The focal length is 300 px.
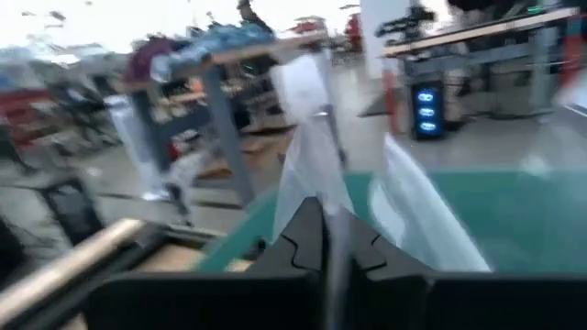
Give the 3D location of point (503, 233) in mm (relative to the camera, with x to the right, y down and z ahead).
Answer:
(143, 47, 201)

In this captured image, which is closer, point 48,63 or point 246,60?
point 246,60

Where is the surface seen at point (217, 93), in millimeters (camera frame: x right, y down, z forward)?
(-325, -305, 1293)

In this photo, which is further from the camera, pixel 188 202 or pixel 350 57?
pixel 350 57

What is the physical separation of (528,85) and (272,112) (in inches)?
108.59

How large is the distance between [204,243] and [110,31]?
15.082 feet

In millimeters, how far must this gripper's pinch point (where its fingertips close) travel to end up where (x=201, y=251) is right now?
352

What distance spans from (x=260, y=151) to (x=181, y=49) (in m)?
0.657

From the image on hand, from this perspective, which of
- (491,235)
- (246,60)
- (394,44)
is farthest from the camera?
(394,44)

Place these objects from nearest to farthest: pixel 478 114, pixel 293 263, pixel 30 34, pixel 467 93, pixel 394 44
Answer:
pixel 293 263
pixel 394 44
pixel 478 114
pixel 467 93
pixel 30 34

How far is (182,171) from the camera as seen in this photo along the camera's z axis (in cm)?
160.7

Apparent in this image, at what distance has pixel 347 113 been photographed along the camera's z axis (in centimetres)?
362.6

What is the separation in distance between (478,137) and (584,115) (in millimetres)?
2465

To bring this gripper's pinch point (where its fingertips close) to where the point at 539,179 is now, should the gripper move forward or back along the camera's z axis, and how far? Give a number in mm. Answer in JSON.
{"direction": "forward", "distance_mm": 67}

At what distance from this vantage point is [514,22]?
82.34 inches

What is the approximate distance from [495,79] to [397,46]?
1.648 meters

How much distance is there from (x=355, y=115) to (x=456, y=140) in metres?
1.318

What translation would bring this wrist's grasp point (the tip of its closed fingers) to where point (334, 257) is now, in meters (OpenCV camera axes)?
(0.001, 0.007, -0.027)

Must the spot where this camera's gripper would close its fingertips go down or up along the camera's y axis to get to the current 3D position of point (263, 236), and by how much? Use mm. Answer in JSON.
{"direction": "down", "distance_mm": 38}

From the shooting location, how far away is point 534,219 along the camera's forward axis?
0.181m

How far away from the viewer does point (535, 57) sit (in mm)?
2576

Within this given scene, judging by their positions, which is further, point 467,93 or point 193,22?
point 193,22

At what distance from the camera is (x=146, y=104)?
5.240 feet

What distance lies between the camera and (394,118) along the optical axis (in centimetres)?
282.8

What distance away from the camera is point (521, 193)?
0.616 ft

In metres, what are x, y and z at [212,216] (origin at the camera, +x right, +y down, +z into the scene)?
(-0.560, 0.368, 2.078)

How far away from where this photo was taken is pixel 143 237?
45.6 centimetres
